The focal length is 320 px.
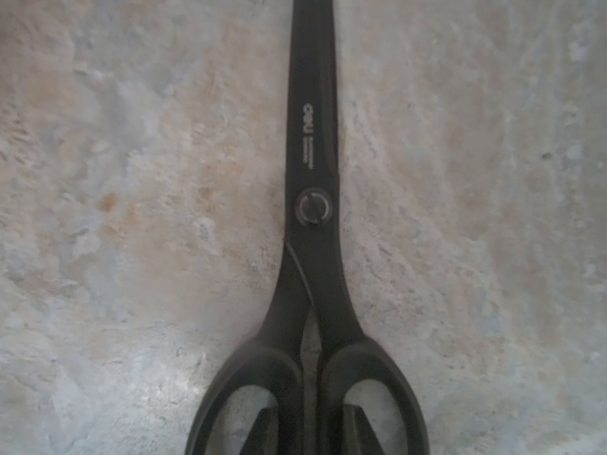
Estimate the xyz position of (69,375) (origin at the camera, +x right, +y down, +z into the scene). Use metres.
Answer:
(-0.068, 0.040, 0.091)

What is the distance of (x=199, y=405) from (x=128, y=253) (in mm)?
45

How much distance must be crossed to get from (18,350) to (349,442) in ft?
0.312

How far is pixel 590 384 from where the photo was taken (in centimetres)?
9.8

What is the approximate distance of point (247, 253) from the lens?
9.0 cm

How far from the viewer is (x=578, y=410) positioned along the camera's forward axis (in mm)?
99

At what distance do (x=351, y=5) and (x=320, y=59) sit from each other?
1.7cm

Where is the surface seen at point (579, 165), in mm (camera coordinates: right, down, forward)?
(80, -17, 91)

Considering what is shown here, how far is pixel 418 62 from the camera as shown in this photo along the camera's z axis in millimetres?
87

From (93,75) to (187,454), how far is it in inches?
3.95

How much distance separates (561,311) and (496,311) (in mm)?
21

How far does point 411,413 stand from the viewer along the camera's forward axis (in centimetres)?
8.9

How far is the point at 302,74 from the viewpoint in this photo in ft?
0.273

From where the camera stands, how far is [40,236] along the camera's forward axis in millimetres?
87

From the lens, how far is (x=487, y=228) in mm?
92

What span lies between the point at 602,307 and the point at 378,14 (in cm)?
10.6

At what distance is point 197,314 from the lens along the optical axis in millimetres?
91

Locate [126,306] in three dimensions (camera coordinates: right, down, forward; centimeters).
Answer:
(-5.1, 2.1, 9.0)
